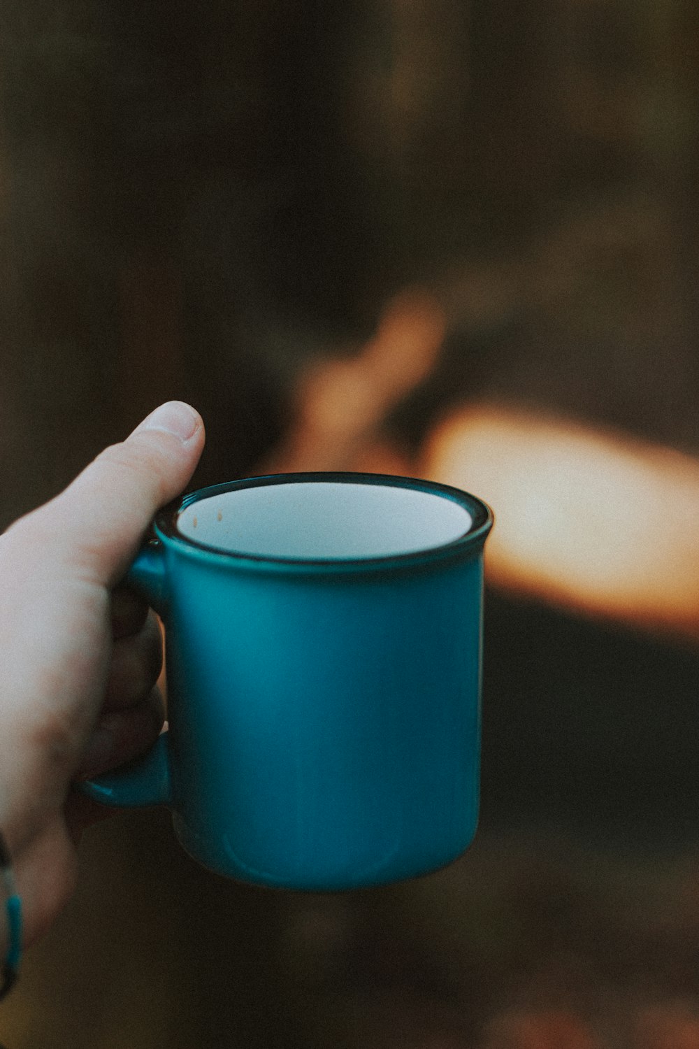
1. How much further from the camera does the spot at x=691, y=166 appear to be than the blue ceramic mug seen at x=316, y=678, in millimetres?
Approximately 203 millimetres.
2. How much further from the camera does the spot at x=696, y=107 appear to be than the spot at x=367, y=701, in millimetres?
Approximately 190 millimetres.
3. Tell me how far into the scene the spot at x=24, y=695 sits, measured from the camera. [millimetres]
Approximately 454 millimetres.
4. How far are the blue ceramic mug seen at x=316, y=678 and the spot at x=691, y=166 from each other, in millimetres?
Approximately 291 millimetres.
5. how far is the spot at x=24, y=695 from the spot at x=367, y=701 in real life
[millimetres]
Approximately 93 millimetres.
